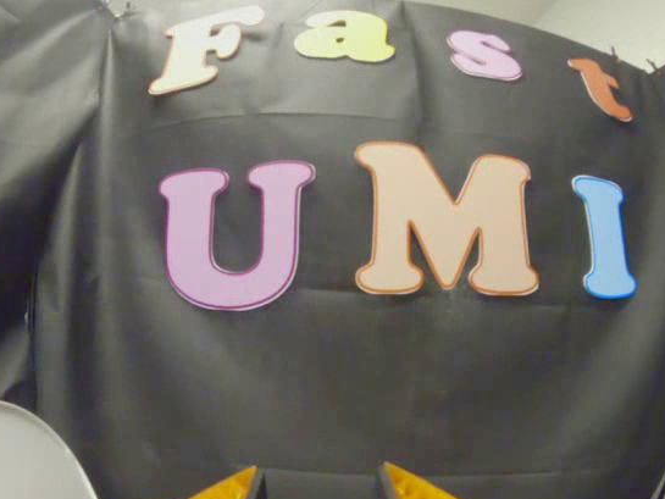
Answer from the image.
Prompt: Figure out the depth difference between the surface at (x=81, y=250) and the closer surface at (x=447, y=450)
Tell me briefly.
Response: The gap is 12.2 cm.

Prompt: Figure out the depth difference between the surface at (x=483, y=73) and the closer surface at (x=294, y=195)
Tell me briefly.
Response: The gap is 11.8 cm.

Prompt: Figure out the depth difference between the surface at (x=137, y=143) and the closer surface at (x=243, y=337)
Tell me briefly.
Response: The gap is 12.9 cm.

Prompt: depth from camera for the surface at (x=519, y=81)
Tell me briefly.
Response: Maybe 84.1 cm.

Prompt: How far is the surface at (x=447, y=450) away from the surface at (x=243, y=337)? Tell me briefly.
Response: I get 43.5 cm.

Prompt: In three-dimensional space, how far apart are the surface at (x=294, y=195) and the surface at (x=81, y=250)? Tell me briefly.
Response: It comes to 45.7 cm.

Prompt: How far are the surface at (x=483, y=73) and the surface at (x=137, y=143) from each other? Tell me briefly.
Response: It comes to 82.3 cm.

